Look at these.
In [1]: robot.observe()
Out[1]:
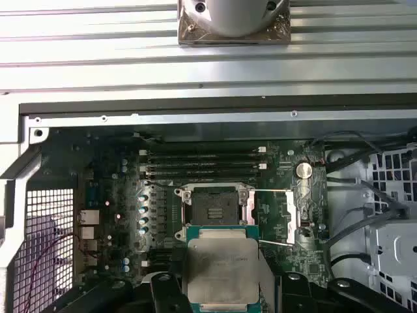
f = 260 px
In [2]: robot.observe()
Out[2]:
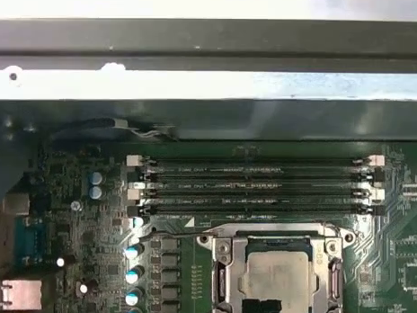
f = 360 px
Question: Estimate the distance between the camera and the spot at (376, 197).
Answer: about 0.207 m

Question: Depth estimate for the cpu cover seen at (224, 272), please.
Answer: about 0.220 m

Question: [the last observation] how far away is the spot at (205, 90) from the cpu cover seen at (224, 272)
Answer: about 0.163 m

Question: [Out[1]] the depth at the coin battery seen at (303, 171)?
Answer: about 0.325 m

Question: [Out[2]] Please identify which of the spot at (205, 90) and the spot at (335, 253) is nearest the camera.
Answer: the spot at (205, 90)

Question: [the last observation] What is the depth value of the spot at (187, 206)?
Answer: about 0.230 m

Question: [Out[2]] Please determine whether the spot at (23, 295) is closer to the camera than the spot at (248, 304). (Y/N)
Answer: N

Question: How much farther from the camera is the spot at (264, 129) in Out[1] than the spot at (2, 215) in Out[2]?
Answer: 0.058 m

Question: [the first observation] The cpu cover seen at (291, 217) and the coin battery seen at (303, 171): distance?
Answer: about 0.060 m

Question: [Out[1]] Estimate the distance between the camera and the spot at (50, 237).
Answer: about 0.254 m

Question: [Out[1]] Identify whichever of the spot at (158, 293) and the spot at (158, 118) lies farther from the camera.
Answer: the spot at (158, 118)

